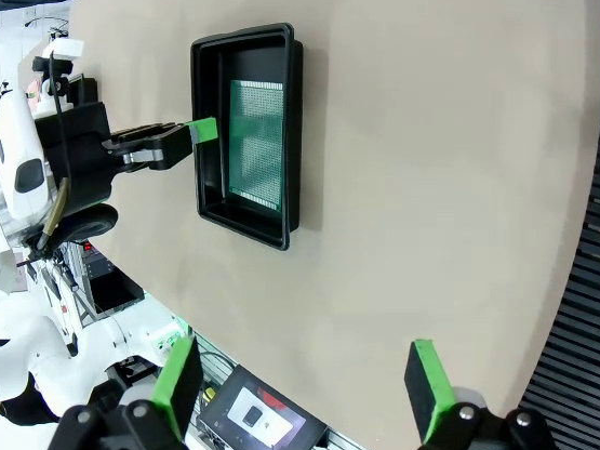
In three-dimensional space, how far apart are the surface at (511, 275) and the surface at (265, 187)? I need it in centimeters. 23.8 centimeters
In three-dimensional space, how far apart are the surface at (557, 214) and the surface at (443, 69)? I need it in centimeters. 11.8 centimeters
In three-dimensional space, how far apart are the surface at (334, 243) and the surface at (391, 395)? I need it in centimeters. 15.3 centimeters
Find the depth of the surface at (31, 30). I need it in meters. 2.400 meters
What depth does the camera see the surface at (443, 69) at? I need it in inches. 9.1 inches
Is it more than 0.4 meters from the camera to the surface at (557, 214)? No
